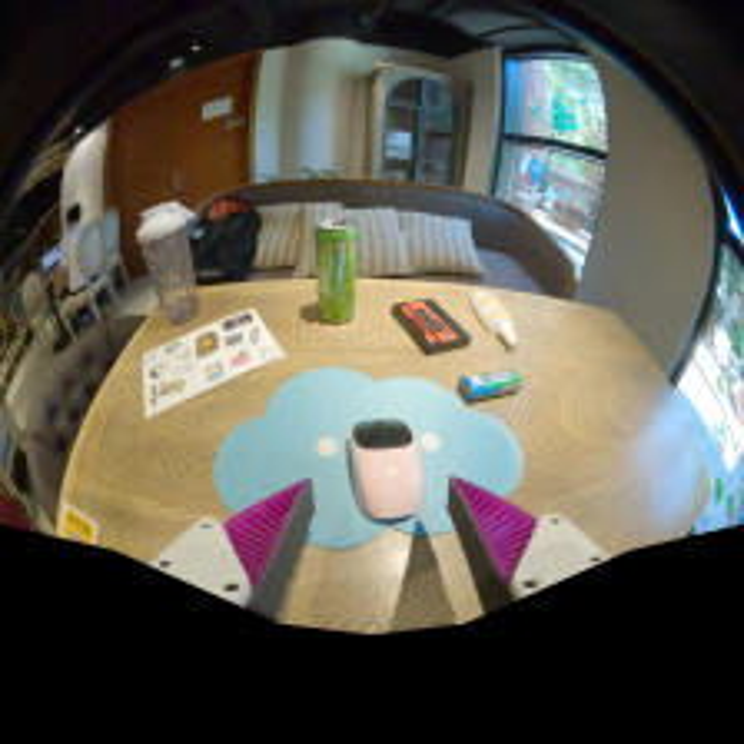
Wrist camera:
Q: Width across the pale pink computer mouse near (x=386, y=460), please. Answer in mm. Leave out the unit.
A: 57
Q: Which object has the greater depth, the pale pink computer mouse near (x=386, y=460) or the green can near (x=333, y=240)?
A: green can
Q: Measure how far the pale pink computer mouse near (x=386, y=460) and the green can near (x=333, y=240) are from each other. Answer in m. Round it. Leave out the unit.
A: 0.28
